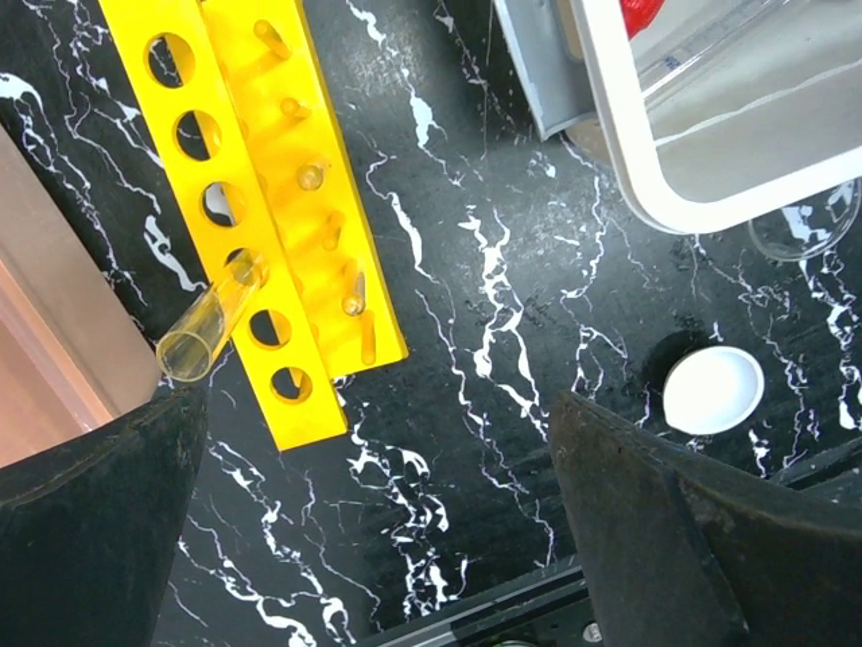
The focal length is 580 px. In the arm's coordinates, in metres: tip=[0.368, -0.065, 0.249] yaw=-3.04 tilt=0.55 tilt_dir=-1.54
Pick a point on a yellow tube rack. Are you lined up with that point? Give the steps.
Yellow tube rack: at (249, 90)
Going straight down, the gripper lands at: (363, 245)
Gap right in the picture ≈ -0.062 m
Gap up in the picture ≈ 0.087 m
Picture right, in the arm's axes = (cos(yaw), sin(yaw)) = (cos(-3.04), sin(-3.04)) = (-0.995, -0.101)
Picture up, in the arm's axes = (-sin(yaw), cos(yaw)) = (0.101, -0.995)
Move = gap right * picture right + gap up * picture up = -0.062 * (-0.995, -0.101) + 0.087 * (0.101, -0.995) = (0.070, -0.080) m
Target = tip + move = (0.368, -0.065) + (0.070, -0.080) = (0.438, -0.145) m
Length of the move = sqrt(0.070^2 + (-0.080)^2) = 0.106 m
Lined up (within 0.02 m)? 0.106 >= 0.02, so no
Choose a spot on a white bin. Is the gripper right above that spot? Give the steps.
White bin: at (829, 97)
Going straight down, the gripper lands at: (363, 245)
Gap right in the picture ≈ 0.227 m
Gap up in the picture ≈ 0.082 m
Picture right, in the arm's axes = (cos(yaw), sin(yaw)) = (cos(-3.04), sin(-3.04)) = (-0.995, -0.101)
Picture up, in the arm's axes = (-sin(yaw), cos(yaw)) = (0.101, -0.995)
Move = gap right * picture right + gap up * picture up = 0.227 * (-0.995, -0.101) + 0.082 * (0.101, -0.995) = (-0.218, -0.105) m
Target = tip + move = (0.368, -0.065) + (-0.218, -0.105) = (0.150, -0.170) m
Length of the move = sqrt((-0.218)^2 + (-0.105)^2) = 0.242 m
Lined up (within 0.02 m)? 0.242 >= 0.02, so no
